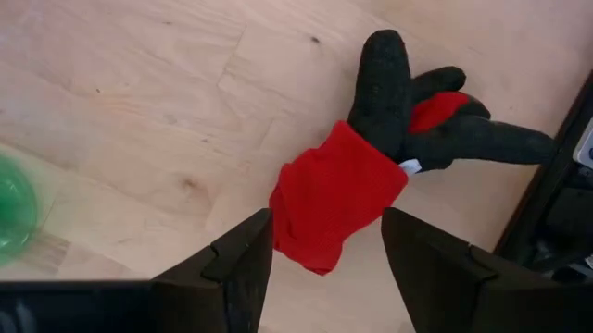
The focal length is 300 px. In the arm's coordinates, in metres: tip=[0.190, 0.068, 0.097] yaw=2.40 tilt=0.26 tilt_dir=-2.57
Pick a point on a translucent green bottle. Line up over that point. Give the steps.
Translucent green bottle: pixel (17, 194)
Going straight down, the gripper lands at: (308, 188)
Offset right in the picture ≈ -0.198 m
Offset up in the picture ≈ -0.010 m
Picture right, in the arm's axes = (cos(yaw), sin(yaw)) = (cos(2.40), sin(2.40)) = (-0.737, 0.675)
Picture up, in the arm's axes = (-sin(yaw), cos(yaw)) = (-0.675, -0.737)
Move = offset right × picture right + offset up × picture up = -0.198 × (-0.737, 0.675) + (-0.010) × (-0.675, -0.737) = (0.153, -0.126) m
Goal = tip + move = (0.190, 0.068) + (0.153, -0.126) = (0.343, -0.058) m
Distance to move = √(0.153² + (-0.126)²) = 0.198 m
Lined up already (within 0.02 m)? 0.198 ≥ 0.02, so no
